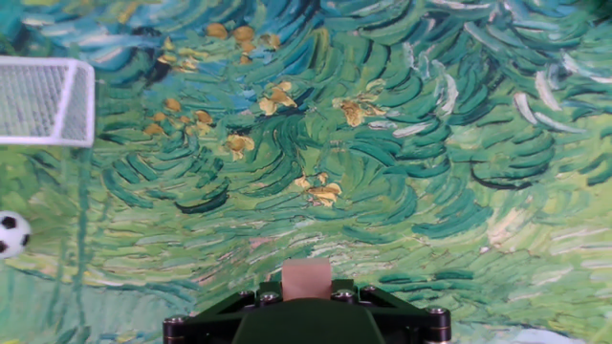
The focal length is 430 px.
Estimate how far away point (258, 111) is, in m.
0.342
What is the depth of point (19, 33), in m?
0.331
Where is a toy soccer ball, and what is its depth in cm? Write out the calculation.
Position in the image: (15, 230)
Endpoints: (15, 213), (15, 255)
Apparent size = 255 - 213 = 42 px
True size ≈ 3.0 cm
Distance = focal length × true size / apparent size = 430 × 3.0 / 42 = 30.7 cm
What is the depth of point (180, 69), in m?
0.338
